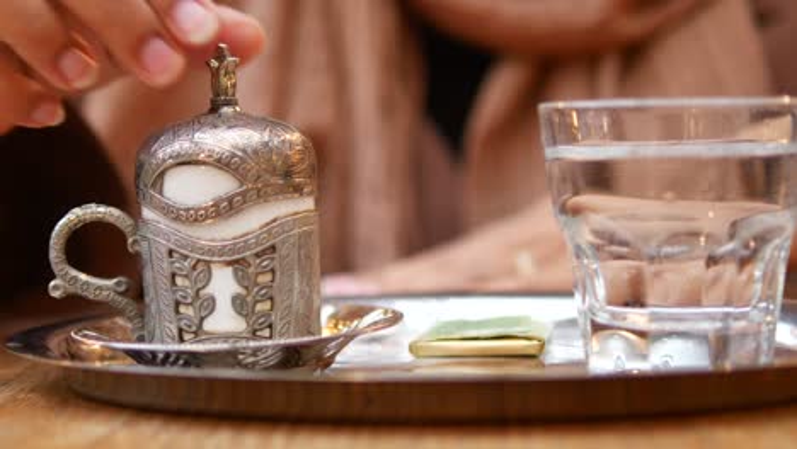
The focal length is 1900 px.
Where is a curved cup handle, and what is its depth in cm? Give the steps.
Location: (84, 279)
Edges: (72, 210), (137, 339)
Size in pixels = √((137 - 72)² + (339 - 210)²) = 144 px
Actual size ≈ 4.8 cm
Distance from the camera = focal length × actual size / size in pixels = 1900 × 4.8 / 144 = 63.3 cm
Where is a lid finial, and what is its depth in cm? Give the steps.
Location: (223, 79)
Edges: (222, 45), (223, 107)
Size in pixels = √((223 - 222)² + (107 - 45)²) = 62 px
Actual size ≈ 2.1 cm
Distance from the camera = focal length × actual size / size in pixels = 1900 × 2.1 / 62 = 64.4 cm
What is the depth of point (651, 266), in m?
0.59
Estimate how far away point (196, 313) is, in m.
0.61
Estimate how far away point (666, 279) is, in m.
0.59
